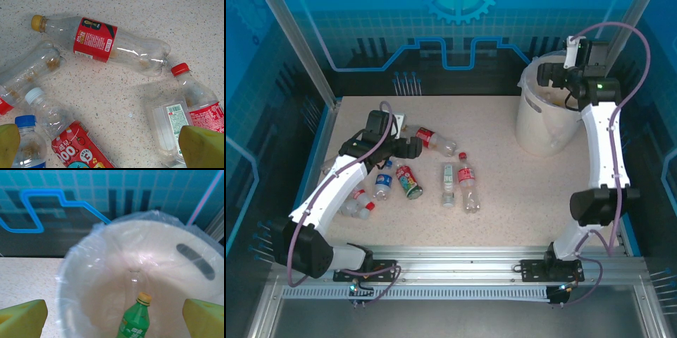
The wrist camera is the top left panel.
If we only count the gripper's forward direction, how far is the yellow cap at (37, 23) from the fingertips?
Looks like 23.2 cm.
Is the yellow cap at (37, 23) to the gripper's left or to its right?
Left, no doubt.
